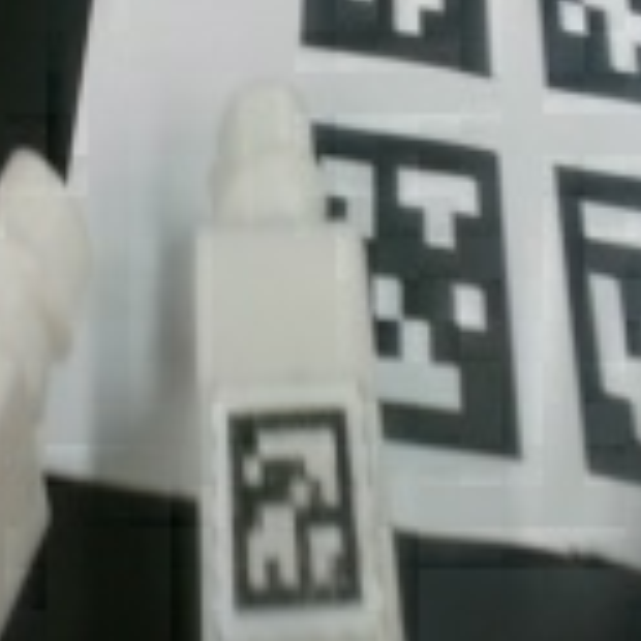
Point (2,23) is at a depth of 20 cm.
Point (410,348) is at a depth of 18 cm.
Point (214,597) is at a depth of 12 cm.
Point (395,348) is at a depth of 18 cm.
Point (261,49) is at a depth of 20 cm.
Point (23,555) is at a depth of 15 cm.
